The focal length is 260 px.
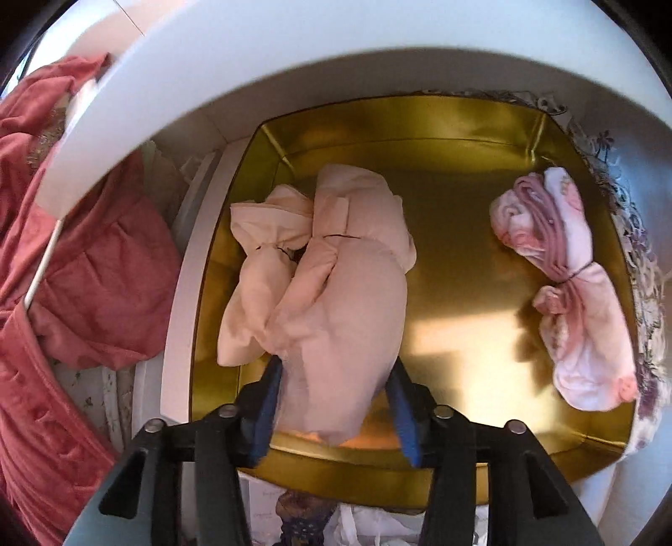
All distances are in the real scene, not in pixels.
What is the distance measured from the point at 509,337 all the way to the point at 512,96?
0.249 metres

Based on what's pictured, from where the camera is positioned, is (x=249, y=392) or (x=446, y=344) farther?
(x=446, y=344)

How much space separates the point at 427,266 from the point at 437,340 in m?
0.053

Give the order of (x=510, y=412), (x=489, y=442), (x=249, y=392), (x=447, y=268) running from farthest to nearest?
1. (x=447, y=268)
2. (x=510, y=412)
3. (x=249, y=392)
4. (x=489, y=442)

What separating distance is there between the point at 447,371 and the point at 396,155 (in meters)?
0.189

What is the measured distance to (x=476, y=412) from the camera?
0.136 meters

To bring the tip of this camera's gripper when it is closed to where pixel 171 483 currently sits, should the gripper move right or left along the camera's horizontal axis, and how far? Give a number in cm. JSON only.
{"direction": "left", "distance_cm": 4.8}

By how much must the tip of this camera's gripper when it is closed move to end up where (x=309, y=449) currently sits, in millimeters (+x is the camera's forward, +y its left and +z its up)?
(38, 17, -85)

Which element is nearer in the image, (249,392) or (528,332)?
(249,392)

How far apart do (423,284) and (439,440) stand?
126 mm

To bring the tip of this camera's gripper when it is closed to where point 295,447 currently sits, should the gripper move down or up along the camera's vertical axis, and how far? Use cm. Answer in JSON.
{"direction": "down", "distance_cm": 8.7}

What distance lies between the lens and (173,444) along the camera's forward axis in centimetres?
6.2

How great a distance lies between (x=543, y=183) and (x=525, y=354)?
12.5 cm

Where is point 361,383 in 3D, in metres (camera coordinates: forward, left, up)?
(0.104, -0.013, -0.041)

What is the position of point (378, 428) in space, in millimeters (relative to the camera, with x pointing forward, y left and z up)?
(155, -32, -96)

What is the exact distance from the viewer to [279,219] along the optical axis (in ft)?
0.558

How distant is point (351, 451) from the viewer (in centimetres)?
15.7

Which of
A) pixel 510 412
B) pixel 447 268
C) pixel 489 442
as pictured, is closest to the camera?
pixel 489 442

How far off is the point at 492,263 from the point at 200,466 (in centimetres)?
19.8

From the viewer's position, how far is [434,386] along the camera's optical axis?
15.2cm

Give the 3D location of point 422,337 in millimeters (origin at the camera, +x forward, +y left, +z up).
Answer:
(166, -61, -34)

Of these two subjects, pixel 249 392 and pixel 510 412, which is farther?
pixel 510 412

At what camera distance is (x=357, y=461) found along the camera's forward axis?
15.3 cm

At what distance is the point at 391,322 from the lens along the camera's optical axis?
115 mm

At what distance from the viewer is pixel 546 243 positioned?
0.427 feet

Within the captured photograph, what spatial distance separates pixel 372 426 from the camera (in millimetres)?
157

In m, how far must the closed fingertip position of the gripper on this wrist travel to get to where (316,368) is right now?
0.025
